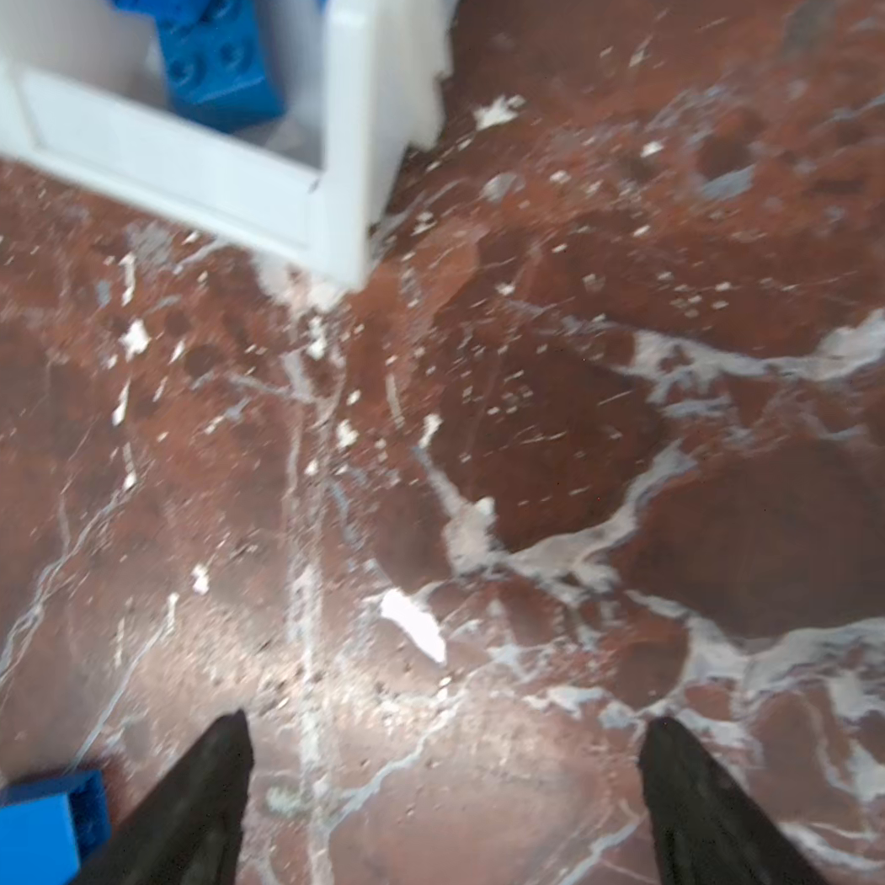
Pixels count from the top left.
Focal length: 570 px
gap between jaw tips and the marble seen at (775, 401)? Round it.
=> 0.14 m
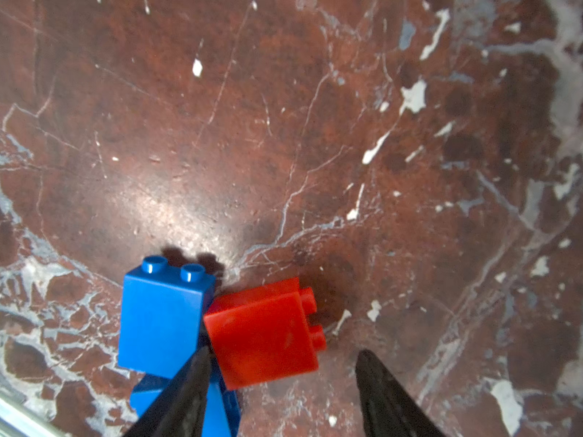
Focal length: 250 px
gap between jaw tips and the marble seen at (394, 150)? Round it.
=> 0.09 m
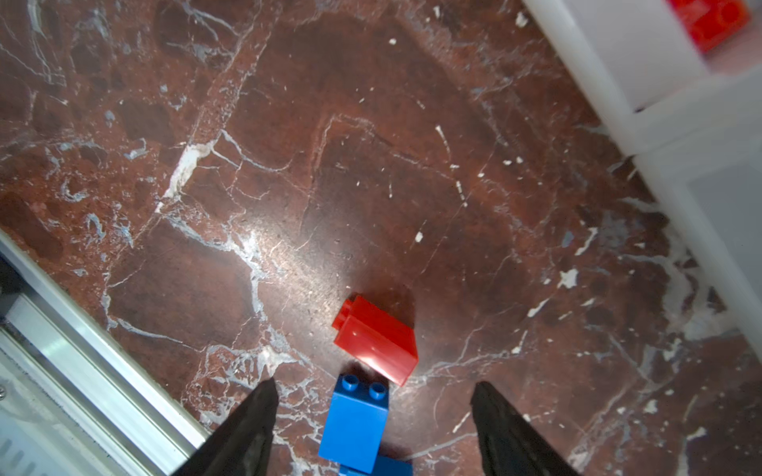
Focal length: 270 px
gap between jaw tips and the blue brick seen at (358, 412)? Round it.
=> 0.06 m
